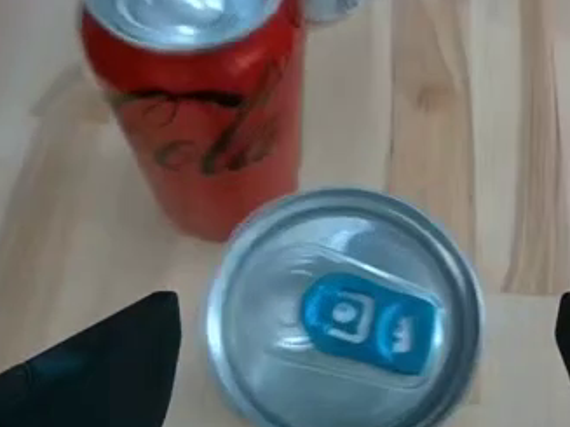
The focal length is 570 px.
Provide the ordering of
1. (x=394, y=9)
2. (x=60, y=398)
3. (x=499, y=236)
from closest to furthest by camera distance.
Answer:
(x=60, y=398) < (x=499, y=236) < (x=394, y=9)

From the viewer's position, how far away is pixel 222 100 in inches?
6.22

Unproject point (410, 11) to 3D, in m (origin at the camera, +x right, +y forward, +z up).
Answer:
(0.069, 0.309, 0.111)

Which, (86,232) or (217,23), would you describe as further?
(86,232)

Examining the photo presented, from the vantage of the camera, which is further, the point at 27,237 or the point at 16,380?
the point at 27,237

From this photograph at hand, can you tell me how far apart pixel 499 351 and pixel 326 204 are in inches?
6.09

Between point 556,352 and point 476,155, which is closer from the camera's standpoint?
point 556,352

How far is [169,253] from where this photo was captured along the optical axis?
252 millimetres

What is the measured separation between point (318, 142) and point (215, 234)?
0.071 m

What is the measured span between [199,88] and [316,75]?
0.487 feet

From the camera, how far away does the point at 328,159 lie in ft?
0.888

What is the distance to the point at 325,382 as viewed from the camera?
9.9cm

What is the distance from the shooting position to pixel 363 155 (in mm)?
271

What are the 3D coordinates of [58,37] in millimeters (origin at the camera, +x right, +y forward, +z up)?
(-117, 306, 91)

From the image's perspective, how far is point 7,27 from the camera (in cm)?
30.9

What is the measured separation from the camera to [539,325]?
234 millimetres

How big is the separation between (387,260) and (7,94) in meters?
0.249

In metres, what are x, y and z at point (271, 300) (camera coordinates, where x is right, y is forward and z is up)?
(-0.002, 0.105, -0.016)

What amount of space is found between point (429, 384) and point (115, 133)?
0.723 ft

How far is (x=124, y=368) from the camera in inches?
3.30

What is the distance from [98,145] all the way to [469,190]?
0.177 meters

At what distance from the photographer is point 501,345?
0.231m

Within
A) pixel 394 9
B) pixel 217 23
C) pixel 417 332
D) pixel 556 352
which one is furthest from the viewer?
pixel 394 9
